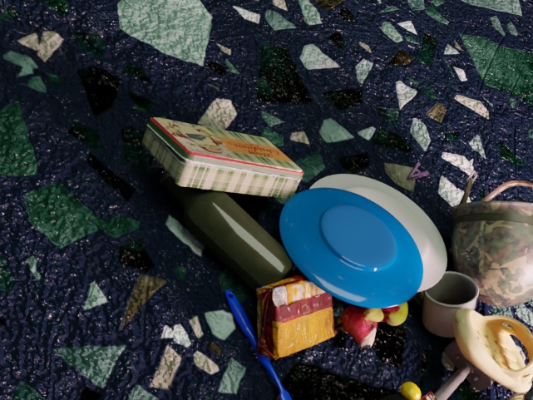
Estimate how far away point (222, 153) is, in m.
1.025
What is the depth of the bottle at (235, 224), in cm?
102.8
